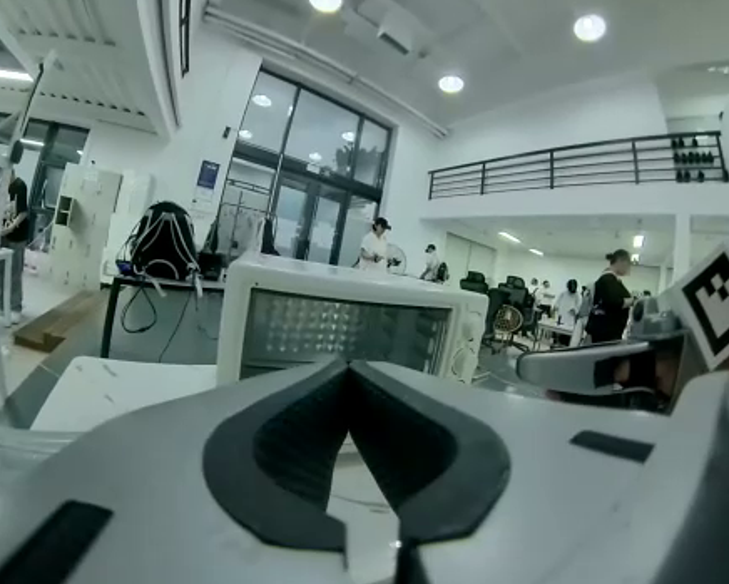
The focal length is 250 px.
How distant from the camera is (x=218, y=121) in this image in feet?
9.93

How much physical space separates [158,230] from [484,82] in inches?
221.86

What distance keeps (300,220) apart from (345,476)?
450.7 cm

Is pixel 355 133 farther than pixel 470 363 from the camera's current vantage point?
Yes

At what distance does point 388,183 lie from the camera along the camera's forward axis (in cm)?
493.2

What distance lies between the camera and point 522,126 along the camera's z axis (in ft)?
12.53

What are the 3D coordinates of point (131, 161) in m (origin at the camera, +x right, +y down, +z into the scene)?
(-3.389, -1.755, 2.457)

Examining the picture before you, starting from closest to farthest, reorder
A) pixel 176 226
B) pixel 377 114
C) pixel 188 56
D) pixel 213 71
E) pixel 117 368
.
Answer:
1. pixel 117 368
2. pixel 176 226
3. pixel 188 56
4. pixel 213 71
5. pixel 377 114

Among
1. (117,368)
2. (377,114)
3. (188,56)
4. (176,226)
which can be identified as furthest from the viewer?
(377,114)

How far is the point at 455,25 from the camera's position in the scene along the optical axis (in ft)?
8.47

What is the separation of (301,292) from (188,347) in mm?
1162

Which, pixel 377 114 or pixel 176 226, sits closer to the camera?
pixel 176 226

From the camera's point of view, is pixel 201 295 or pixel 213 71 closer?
pixel 201 295

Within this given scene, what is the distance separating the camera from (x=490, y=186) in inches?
171.56

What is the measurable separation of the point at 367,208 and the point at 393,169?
3.298 feet

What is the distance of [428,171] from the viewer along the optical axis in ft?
17.59

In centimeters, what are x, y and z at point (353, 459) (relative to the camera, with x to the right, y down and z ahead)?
(-1.2, 25.5, 36.2)

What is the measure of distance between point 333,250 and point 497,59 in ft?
15.52

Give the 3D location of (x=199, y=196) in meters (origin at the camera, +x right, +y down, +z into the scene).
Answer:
(-2.510, -1.381, 3.183)

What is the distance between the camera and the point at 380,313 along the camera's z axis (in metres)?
0.61

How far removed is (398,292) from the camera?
360 millimetres

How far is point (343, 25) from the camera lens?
2773 mm

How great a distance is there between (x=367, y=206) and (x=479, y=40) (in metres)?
3.79
